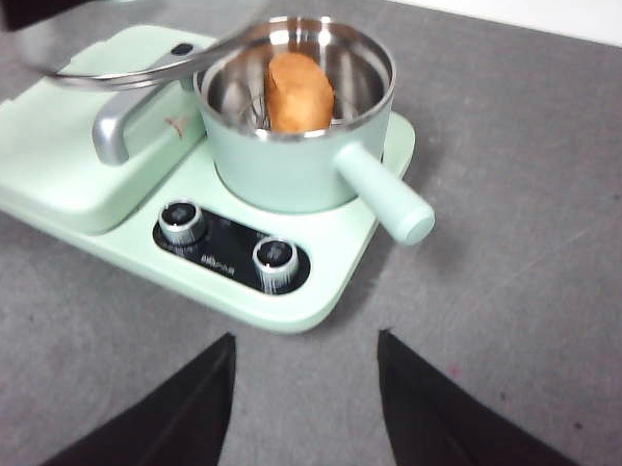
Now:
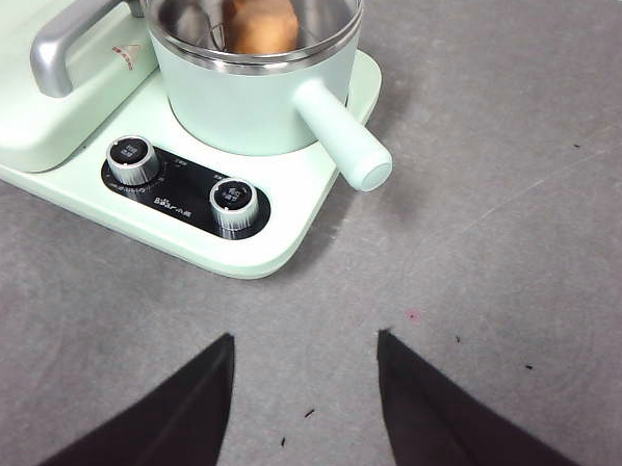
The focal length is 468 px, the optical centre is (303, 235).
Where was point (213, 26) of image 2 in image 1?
[254, 97]
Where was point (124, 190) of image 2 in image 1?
[173, 249]
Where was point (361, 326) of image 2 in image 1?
hidden
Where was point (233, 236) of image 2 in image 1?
[274, 292]
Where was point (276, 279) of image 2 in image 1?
[316, 333]
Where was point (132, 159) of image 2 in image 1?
[181, 221]
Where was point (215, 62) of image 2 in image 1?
[258, 134]
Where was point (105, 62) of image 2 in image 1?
[158, 132]
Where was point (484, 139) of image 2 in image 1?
[520, 192]
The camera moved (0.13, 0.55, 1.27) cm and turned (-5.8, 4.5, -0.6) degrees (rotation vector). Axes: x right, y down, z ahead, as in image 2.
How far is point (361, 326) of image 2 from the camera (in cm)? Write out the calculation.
Same point in image 1: hidden, so can't triangulate
Estimated depth: about 35.9 cm
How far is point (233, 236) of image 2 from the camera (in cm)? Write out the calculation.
Same point in image 1: (274, 292)
Lens distortion: small
With the camera's turn undone = (274, 292) rotated by (5.8, -4.5, 0.6) degrees = (237, 244)
Shift in y = 244 - 236 = 8 px, too small to triangulate
Estimated depth: about 33.0 cm
